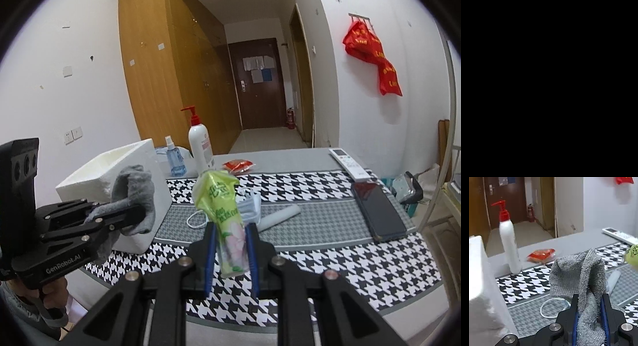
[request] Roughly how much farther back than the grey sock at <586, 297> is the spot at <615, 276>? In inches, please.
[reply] 9.1
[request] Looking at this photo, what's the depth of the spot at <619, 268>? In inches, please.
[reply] 14.8
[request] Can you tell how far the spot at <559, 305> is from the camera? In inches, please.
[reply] 11.8
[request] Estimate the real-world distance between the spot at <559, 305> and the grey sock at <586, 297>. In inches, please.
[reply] 8.1
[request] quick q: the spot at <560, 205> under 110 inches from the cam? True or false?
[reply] true
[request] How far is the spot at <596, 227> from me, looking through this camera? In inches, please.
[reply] 59.4
